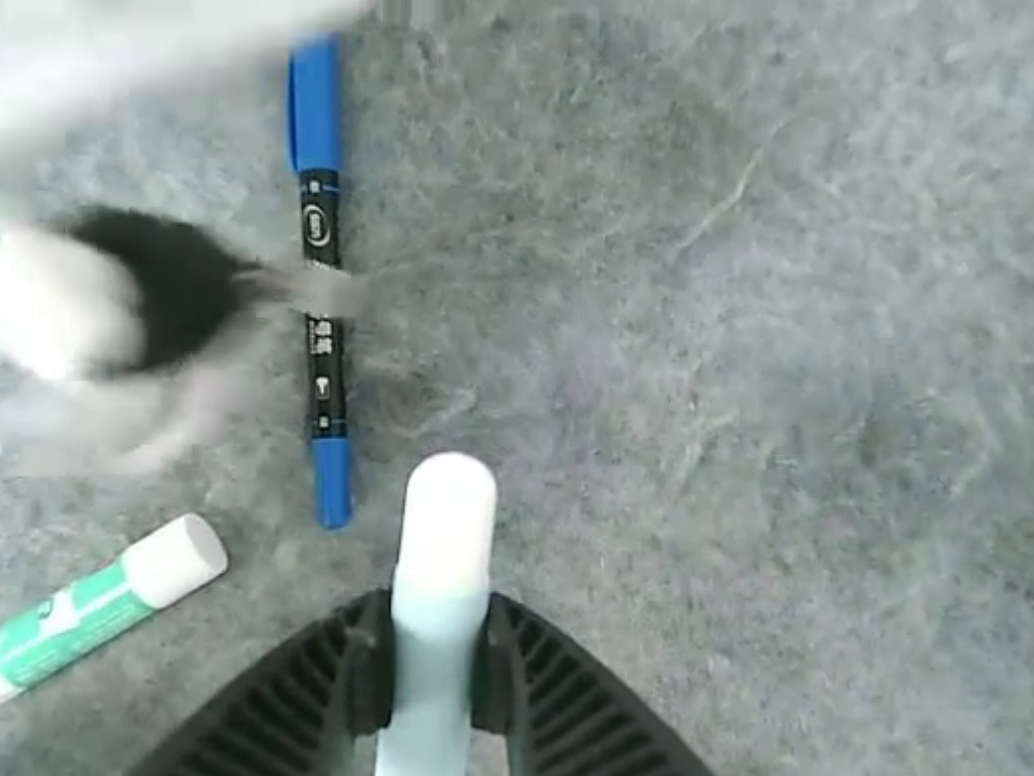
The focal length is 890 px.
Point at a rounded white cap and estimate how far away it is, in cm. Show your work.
Position in the image: (181, 556)
Endpoints: (156, 530), (192, 592)
Size in pixels = sqrt((192 - 156)**2 + (592 - 530)**2) = 72 px
Physical size ~ 2.0 cm
Distance from the camera = focal length * physical size / size in pixels = 890 * 2.0 / 72 = 24.7 cm
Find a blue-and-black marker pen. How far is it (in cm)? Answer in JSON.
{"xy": [312, 68], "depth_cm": 25.8}
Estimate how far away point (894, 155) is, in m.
0.250
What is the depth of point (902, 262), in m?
0.249
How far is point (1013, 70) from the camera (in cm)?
24.7
